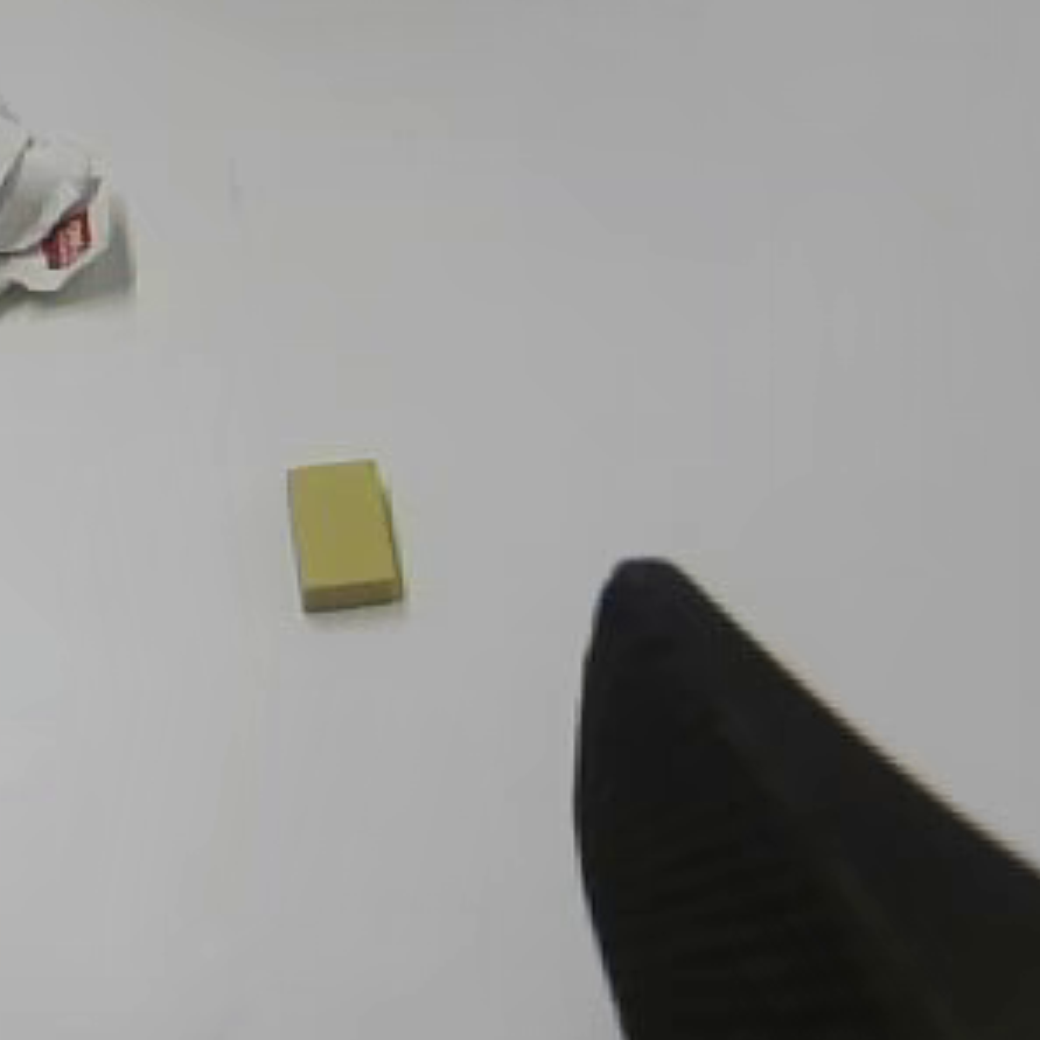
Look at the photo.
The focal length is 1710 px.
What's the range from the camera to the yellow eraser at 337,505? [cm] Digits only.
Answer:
38.2
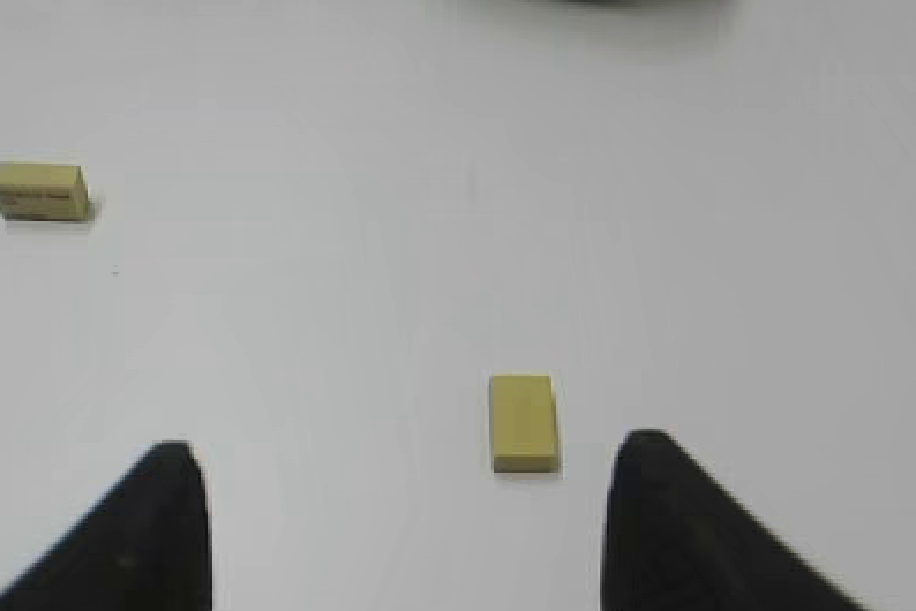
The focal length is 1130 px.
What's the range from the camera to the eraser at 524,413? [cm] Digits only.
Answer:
37.5
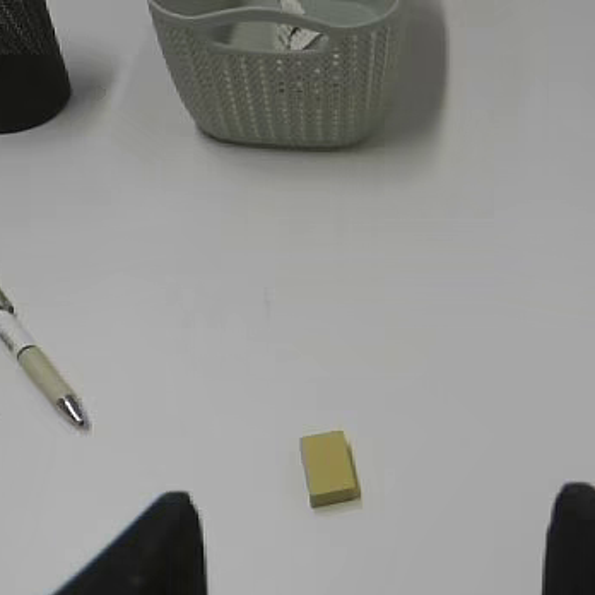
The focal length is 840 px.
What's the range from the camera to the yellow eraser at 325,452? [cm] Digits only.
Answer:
38.0
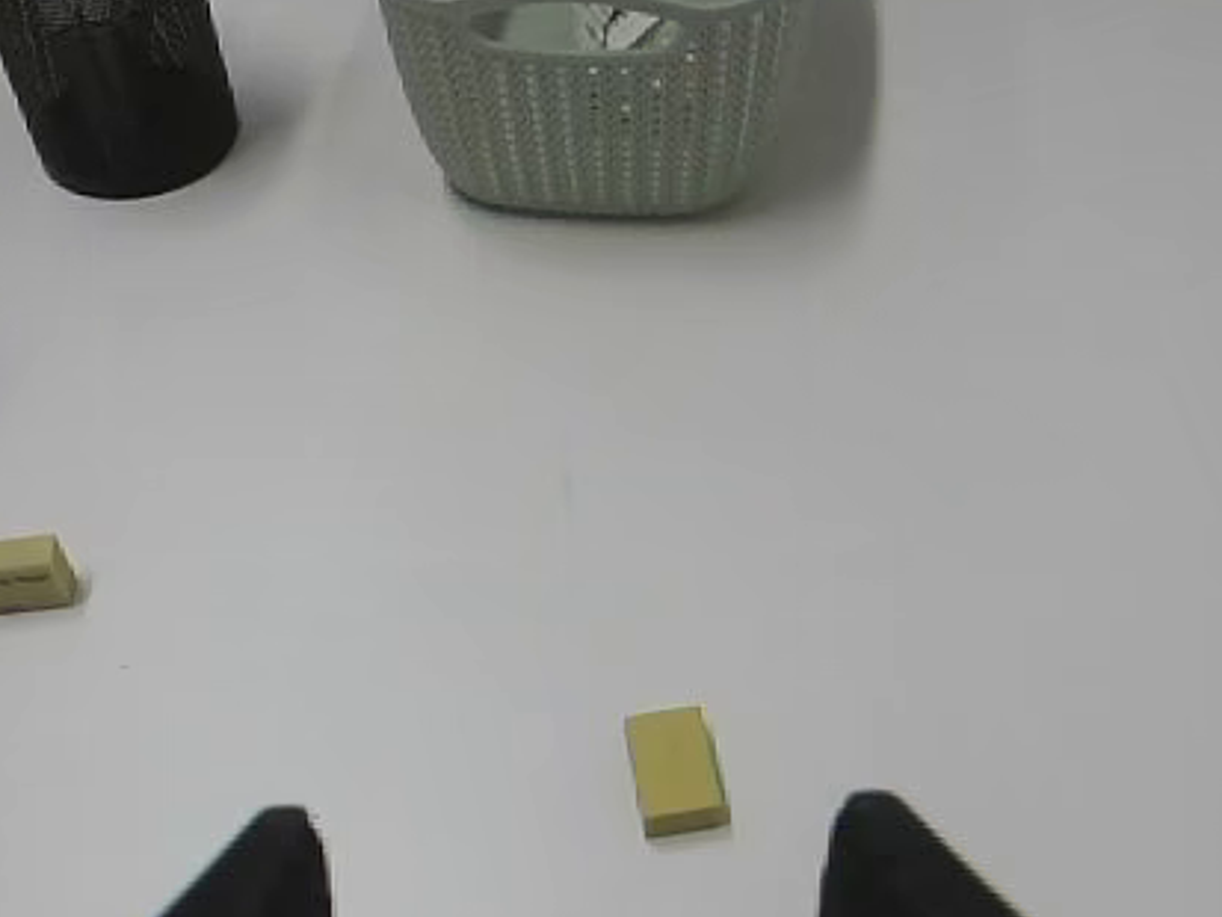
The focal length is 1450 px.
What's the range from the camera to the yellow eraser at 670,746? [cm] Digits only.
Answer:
37.5
